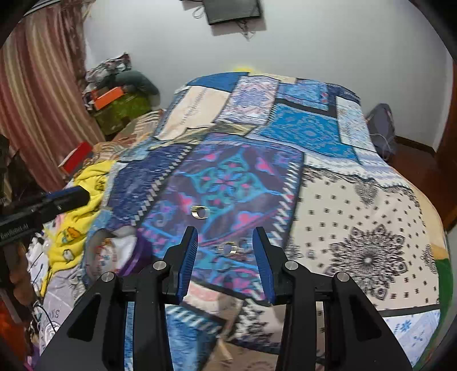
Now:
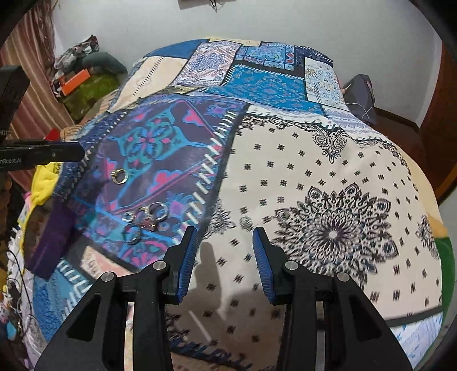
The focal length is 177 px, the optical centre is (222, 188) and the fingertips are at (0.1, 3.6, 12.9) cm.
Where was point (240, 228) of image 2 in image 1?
[306, 257]
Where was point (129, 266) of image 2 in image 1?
[223, 290]
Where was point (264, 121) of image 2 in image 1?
[320, 174]
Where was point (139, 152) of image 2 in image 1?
[218, 192]
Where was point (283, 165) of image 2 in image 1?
[335, 211]
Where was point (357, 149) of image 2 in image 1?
[384, 196]
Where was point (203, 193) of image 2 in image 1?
[279, 231]
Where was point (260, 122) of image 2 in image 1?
[318, 175]
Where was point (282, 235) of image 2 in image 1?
[335, 262]
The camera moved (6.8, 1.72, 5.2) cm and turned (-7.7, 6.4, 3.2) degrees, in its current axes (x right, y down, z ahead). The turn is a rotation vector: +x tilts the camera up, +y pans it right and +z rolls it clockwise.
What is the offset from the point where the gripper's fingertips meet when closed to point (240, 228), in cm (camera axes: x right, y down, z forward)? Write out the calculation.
Same point in image 1: (306, 257)
Lens distortion: too large to triangulate
Estimated depth ≈ 15.2 cm
Right of the camera = (x − centre x) × depth ÷ focal length = (240 − 222) × 15.2 ÷ 177 = 1.5 cm
Down from the camera = (y − centre y) × depth ÷ focal length = (228 − 188) × 15.2 ÷ 177 = 3.4 cm
From the fingertips = (right, down, depth) − fingertips = (1.5, 3.4, 15.2) − (0.1, 3.6, 12.9) = (1.4, -0.2, 2.3) cm
If I closed now, would that point be between the fingertips? no
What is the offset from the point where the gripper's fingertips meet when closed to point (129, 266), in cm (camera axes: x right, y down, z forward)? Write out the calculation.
Same point in image 1: (223, 290)
Lens distortion: too large to triangulate
Estimated depth ≈ 12.9 cm
Right of the camera ≈ -8.2 cm
Down from the camera ≈ 6.9 cm
From the fingertips = (right, down, depth) − fingertips = (-8.2, 6.9, 12.9) − (0.1, 3.6, 12.9) = (-8.3, 3.3, 0.0) cm
If I closed now, would that point be between the fingertips? no
